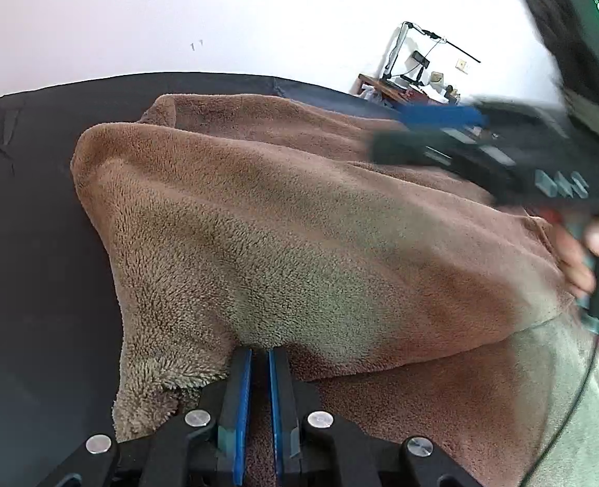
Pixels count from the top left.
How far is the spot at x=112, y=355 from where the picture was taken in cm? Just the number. 11.5
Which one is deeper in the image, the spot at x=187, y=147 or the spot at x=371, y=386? spot at x=187, y=147
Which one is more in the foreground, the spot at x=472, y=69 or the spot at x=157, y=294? spot at x=157, y=294
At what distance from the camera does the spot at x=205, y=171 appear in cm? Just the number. 15.0
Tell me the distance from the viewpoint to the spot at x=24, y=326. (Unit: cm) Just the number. 10.7
